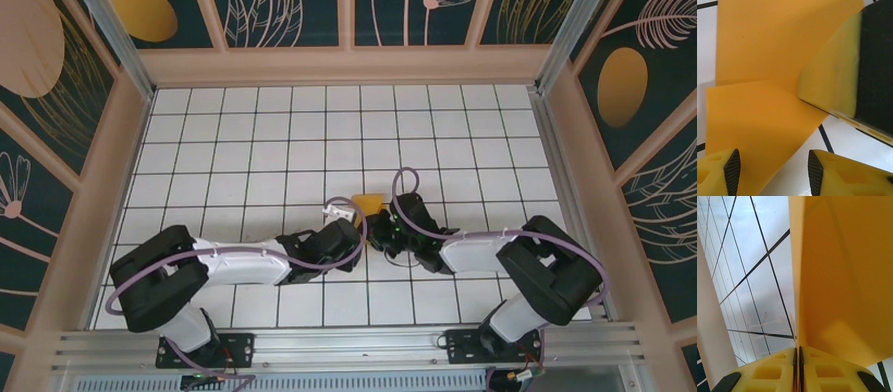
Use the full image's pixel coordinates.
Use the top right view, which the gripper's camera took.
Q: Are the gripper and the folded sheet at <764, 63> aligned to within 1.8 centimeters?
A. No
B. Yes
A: A
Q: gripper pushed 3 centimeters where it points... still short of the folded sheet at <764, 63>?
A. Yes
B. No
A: A
